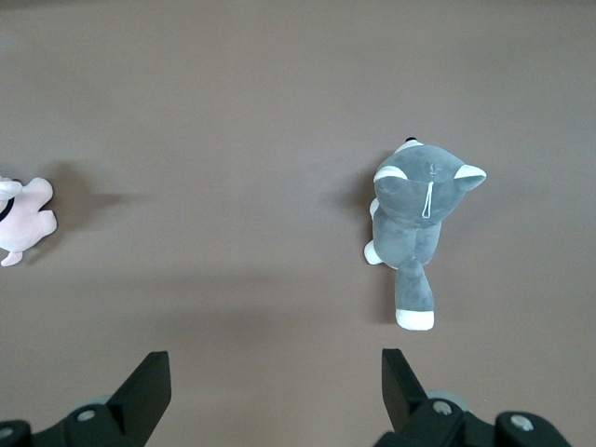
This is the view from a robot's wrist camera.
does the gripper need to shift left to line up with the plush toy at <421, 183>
nope
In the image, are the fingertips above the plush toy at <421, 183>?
nope
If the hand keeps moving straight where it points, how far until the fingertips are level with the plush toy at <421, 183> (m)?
0.293 metres
